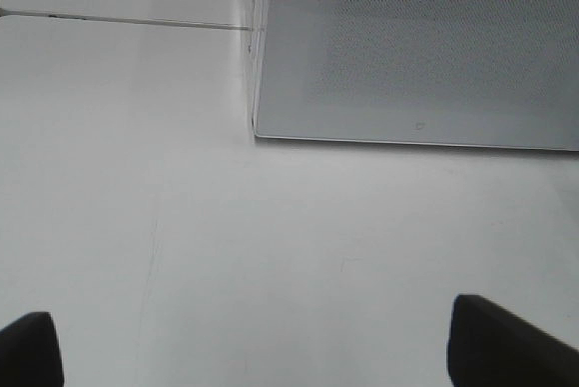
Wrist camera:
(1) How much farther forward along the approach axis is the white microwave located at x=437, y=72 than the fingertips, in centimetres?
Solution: 39.5 cm.
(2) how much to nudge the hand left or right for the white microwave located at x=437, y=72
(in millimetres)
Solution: Right 180 mm.
